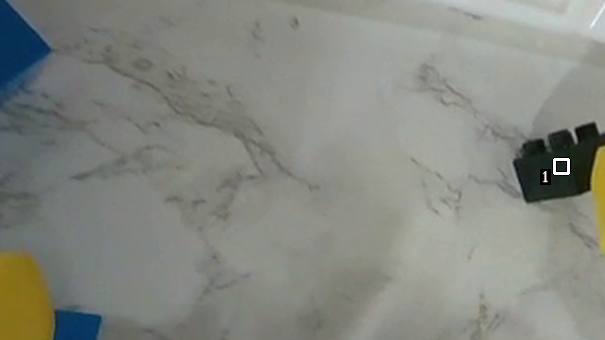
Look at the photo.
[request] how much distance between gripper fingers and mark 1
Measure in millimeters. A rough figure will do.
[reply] around 197 mm
